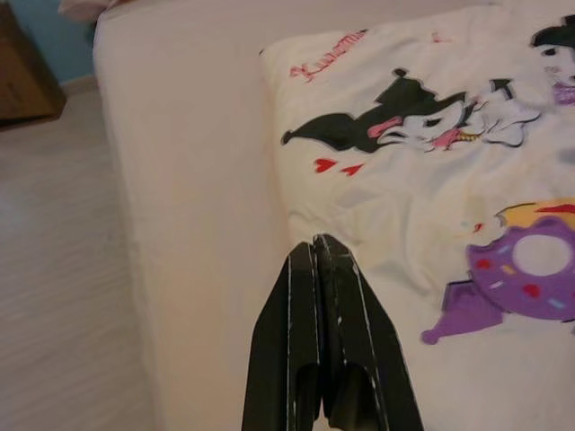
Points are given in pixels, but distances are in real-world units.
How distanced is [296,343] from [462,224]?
0.911 feet

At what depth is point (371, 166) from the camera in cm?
37.8

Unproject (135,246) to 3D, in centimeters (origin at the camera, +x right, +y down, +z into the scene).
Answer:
(-20.7, 3.9, 46.1)

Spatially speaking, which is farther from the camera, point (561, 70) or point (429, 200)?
point (561, 70)

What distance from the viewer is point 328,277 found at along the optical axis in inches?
3.23

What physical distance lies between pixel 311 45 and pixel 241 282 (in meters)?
0.387

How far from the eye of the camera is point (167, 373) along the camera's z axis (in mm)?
343

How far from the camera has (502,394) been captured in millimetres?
225

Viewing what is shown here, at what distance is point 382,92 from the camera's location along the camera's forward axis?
1.561 ft

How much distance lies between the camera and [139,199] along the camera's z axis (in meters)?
0.499

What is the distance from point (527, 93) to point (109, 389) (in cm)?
93.2

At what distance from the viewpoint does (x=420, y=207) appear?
33.5 centimetres

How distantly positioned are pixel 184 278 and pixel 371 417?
1.223 ft

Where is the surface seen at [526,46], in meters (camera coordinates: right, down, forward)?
(0.349, -0.258, 0.546)

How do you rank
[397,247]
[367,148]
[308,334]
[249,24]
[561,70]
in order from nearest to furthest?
[308,334]
[397,247]
[367,148]
[561,70]
[249,24]

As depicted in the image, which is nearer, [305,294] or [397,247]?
[305,294]

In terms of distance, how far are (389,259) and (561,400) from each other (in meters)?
0.145

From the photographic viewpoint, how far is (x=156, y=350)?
14.20 inches

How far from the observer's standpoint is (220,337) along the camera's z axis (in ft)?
1.162

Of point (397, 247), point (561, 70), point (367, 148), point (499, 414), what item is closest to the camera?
point (499, 414)

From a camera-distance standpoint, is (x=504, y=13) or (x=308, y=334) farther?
(x=504, y=13)

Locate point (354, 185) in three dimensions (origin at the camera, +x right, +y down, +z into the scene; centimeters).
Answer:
(6.0, -3.2, 37.5)

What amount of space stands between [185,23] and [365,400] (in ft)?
3.351
